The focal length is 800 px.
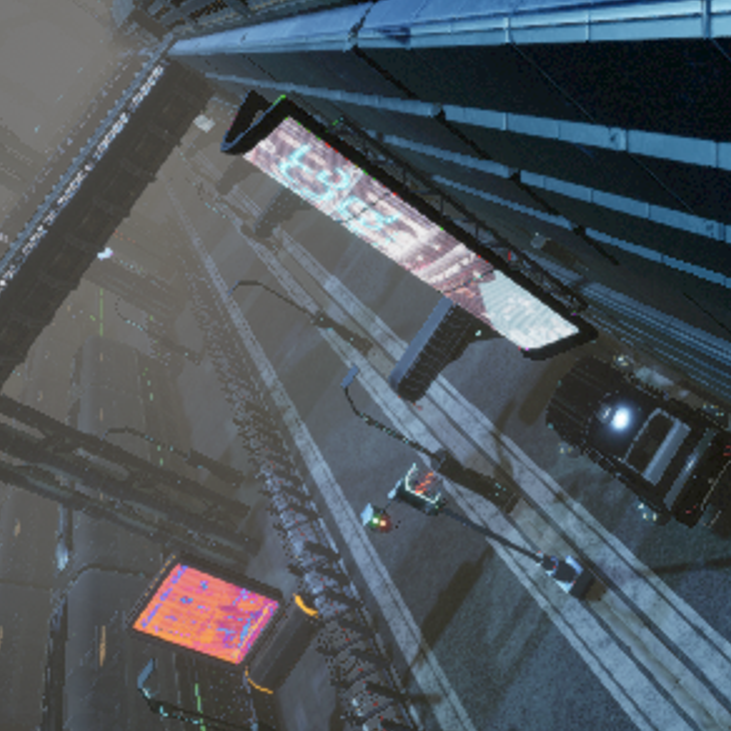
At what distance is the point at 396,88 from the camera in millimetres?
6744

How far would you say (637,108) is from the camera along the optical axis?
3529 mm

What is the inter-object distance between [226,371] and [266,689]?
17.4 metres

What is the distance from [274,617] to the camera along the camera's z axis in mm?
24686

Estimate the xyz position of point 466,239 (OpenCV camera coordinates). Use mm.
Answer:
(1587, -1973, 12034)

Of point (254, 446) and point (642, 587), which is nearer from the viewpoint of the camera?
point (642, 587)

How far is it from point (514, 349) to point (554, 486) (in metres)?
5.20

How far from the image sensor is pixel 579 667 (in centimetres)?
1668

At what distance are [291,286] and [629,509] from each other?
89.8ft

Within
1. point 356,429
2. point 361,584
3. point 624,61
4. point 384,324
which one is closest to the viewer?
point 624,61

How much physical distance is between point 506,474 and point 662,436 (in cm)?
579

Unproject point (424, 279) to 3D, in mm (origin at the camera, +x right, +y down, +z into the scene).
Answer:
(2351, -3408, 30340)

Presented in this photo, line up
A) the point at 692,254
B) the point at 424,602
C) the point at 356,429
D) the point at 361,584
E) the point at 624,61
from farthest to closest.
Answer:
the point at 356,429 > the point at 361,584 > the point at 424,602 > the point at 692,254 > the point at 624,61

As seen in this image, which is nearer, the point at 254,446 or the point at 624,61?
the point at 624,61

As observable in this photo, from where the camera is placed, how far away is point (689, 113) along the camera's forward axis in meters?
3.19

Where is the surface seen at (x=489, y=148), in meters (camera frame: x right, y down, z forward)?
(1.07, -1.87, 6.58)

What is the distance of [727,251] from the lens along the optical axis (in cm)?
479

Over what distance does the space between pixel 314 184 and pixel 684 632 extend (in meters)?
23.9

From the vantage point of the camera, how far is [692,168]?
3805mm

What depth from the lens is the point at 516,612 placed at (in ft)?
61.6

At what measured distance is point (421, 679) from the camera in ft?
66.9

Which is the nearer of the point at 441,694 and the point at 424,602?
the point at 441,694

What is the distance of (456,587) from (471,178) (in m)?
14.3
